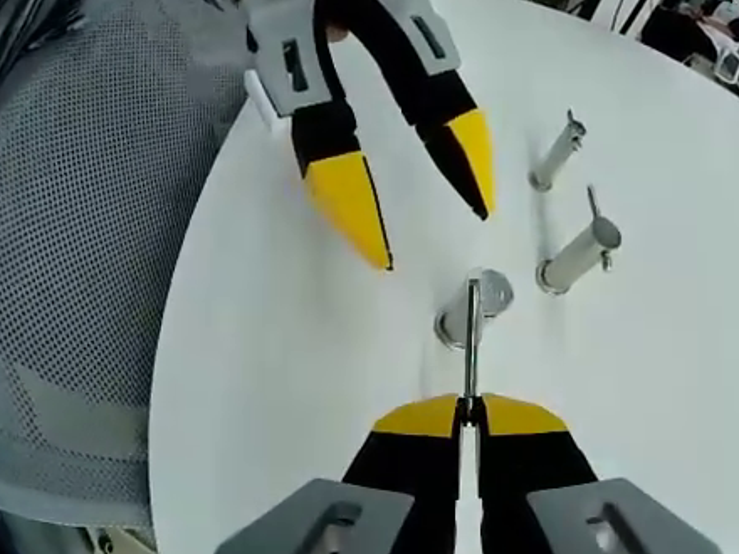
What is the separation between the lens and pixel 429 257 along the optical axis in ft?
0.697

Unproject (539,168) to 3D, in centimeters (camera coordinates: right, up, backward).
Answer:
(11.9, 7.7, -22.4)

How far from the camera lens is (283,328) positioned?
0.196 metres

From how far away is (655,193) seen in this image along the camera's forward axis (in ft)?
0.779

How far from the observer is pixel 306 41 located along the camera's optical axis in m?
0.119

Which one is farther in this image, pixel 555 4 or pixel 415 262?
pixel 555 4

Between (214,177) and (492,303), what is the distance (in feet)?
0.677

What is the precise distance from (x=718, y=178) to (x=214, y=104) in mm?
542

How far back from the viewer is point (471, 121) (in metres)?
0.140

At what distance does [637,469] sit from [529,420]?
0.541ft

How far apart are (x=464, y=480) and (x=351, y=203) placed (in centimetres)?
15.0

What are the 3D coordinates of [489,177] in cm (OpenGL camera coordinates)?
(5.2, 4.4, -14.6)

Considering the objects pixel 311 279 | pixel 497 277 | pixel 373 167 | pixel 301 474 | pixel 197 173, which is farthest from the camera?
pixel 197 173

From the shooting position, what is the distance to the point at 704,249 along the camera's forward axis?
0.710 feet

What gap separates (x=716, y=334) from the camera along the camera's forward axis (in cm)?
18.6

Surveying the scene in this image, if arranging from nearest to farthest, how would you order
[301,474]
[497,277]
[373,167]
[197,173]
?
[497,277] < [301,474] < [373,167] < [197,173]

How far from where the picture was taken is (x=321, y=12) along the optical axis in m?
0.123

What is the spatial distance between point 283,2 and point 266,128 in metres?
0.144

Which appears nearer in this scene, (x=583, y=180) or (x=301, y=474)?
(x=301, y=474)

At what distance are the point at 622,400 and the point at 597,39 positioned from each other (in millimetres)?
480

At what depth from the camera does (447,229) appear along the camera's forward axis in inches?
8.66

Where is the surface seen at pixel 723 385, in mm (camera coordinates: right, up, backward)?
(271, -101, -169)

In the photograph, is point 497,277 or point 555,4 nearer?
point 497,277
